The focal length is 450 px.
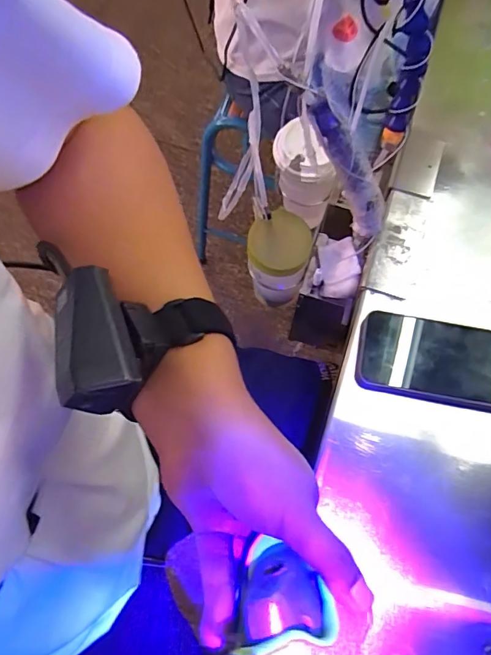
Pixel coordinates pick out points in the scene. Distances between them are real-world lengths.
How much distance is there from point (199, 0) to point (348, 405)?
3.011 ft

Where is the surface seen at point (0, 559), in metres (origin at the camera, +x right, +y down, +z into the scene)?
(-0.127, 0.121, 0.242)

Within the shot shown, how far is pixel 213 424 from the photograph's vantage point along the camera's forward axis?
0.23 meters

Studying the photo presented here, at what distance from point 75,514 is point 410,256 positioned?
1.321 ft

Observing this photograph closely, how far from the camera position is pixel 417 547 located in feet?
1.77

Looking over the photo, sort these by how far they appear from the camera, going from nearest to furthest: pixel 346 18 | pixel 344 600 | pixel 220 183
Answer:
pixel 344 600, pixel 346 18, pixel 220 183

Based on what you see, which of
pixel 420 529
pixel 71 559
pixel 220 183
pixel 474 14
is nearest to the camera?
pixel 71 559

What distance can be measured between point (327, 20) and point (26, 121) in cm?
56.3

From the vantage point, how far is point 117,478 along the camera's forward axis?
1.265 ft

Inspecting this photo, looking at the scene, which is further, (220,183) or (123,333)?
(220,183)

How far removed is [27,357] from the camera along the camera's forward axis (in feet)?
0.84

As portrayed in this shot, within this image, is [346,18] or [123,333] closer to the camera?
[123,333]

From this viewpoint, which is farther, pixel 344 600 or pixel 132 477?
pixel 132 477

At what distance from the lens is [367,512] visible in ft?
1.91

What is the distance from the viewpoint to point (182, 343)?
0.789 feet

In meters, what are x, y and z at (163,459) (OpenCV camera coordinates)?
(-0.044, 0.072, 0.247)

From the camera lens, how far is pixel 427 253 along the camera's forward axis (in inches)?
19.10

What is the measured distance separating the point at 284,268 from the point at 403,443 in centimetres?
27.5

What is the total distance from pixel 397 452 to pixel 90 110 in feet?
1.68

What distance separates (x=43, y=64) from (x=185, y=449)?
187 millimetres

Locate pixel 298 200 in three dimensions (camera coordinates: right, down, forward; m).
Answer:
(0.073, -0.170, 0.614)

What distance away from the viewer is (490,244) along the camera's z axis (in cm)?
49.7

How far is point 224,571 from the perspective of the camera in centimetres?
23.7
